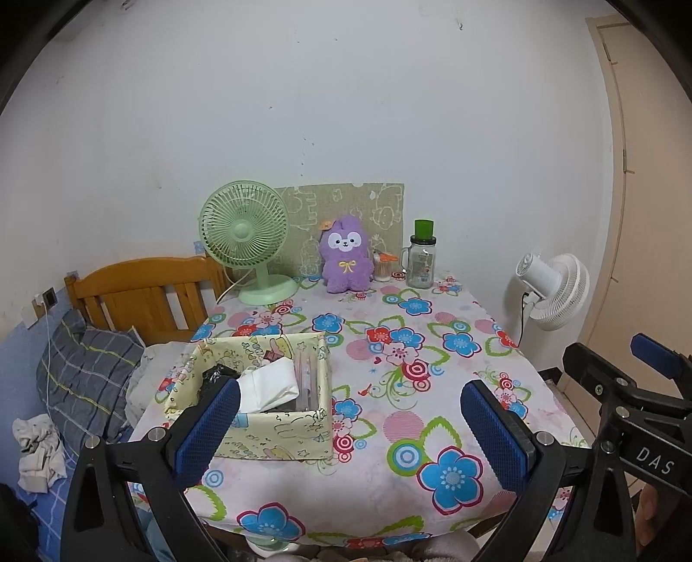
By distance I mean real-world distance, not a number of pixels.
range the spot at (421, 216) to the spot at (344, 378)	22.8 in
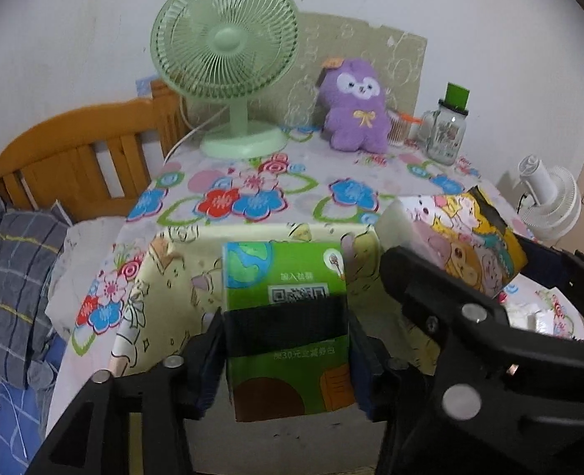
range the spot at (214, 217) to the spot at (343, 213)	6.5 in
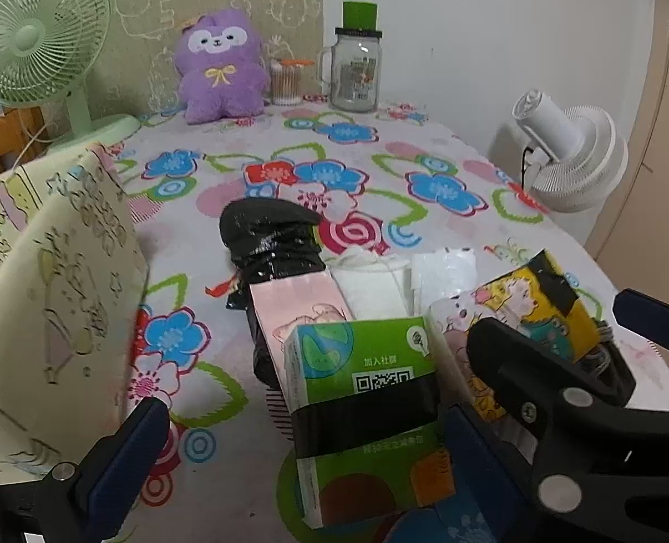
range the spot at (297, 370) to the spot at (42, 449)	3.6 in
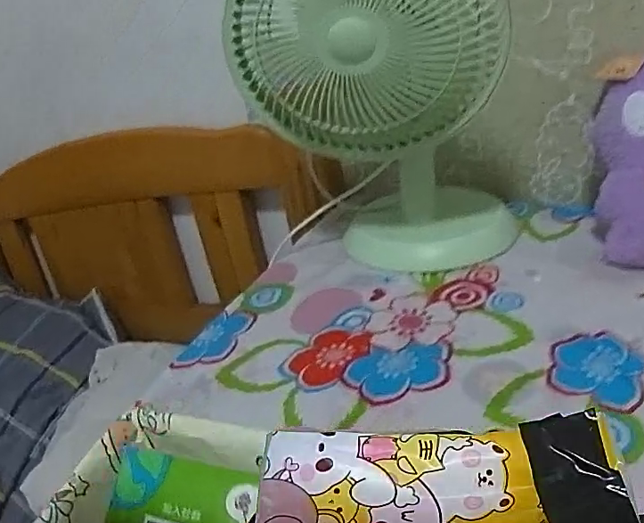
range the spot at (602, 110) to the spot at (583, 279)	6.8 in
